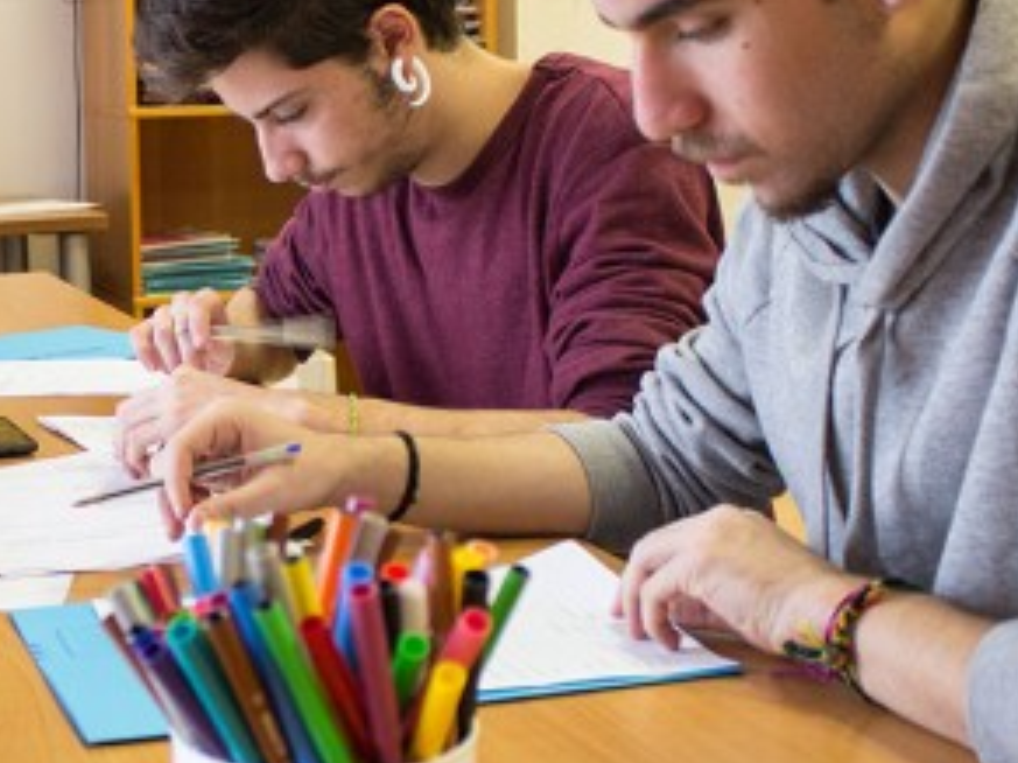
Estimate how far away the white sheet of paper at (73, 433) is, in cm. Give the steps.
Endpoints: (38, 419), (116, 439)
True size ≈ 7.3 cm
Size in the image = √((116 − 38)² + (439 − 419)²) = 81 px
Focal length ≈ 2010 px
Distance = focal length × true size / size in the image = 2010 × 7.3 / 81 = 181.1 cm
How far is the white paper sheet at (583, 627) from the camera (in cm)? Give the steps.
Endpoints: (478, 692), (740, 662)
True size ≈ 15.5 cm
Size in the image = √((740 − 478)² + (692 − 662)²) = 264 px
Distance = focal length × true size / size in the image = 2010 × 15.5 / 264 = 118.0 cm
